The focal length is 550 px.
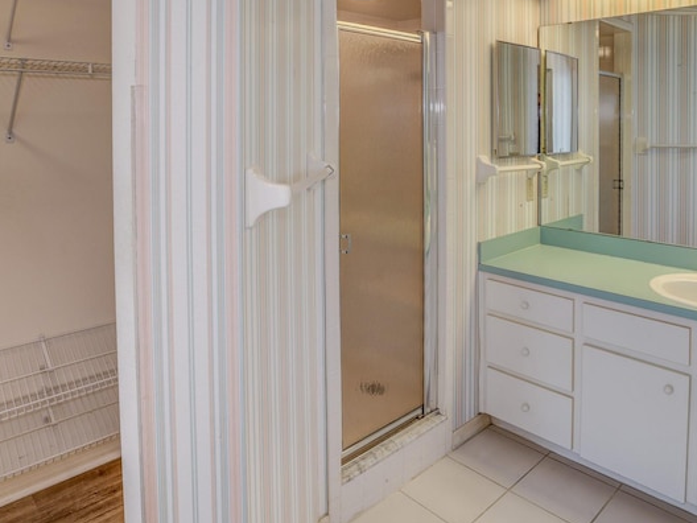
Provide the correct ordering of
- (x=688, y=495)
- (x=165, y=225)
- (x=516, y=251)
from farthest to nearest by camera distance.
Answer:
(x=516, y=251) > (x=688, y=495) > (x=165, y=225)

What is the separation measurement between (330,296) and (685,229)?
156 centimetres

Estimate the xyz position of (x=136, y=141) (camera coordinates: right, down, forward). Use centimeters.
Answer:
(-29, -17, 77)

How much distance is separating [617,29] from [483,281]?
4.17 ft

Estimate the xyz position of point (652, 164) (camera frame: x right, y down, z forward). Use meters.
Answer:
(1.35, -0.43, 2.39)

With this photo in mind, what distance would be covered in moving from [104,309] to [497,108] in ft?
6.51

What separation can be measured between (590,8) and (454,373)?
1.80m

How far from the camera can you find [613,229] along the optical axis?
99.5 inches

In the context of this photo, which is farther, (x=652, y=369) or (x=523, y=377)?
(x=523, y=377)

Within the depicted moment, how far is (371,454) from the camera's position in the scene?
2.23 metres

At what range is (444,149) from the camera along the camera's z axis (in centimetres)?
228

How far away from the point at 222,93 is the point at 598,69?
222 cm

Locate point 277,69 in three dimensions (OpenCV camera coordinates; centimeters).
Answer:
(-15, -41, 119)

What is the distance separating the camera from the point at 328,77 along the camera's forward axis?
5.89ft

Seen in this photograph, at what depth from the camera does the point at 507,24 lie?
2487 mm

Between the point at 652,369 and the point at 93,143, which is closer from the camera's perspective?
the point at 652,369

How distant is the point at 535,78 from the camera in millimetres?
2593

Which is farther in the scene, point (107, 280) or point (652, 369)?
point (107, 280)

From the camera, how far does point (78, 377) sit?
2366 millimetres

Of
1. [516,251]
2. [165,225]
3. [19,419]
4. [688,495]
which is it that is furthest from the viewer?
[516,251]

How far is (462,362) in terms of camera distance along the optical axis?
2.54 m

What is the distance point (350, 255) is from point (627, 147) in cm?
138

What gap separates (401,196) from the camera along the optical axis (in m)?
2.31
